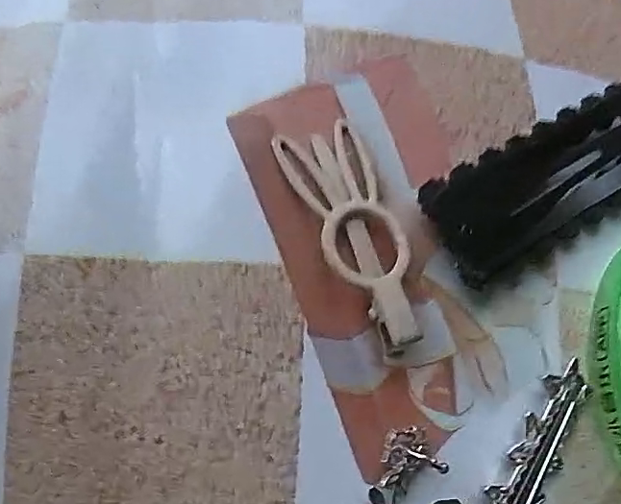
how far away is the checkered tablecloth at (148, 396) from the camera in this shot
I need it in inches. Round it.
~5 inches
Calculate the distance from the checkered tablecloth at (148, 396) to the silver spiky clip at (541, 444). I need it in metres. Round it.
~0.09 metres
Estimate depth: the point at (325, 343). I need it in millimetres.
~127 millimetres
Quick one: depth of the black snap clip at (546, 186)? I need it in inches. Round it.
~6 inches
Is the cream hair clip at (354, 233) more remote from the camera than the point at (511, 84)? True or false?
false
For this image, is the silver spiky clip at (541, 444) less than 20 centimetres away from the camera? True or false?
true
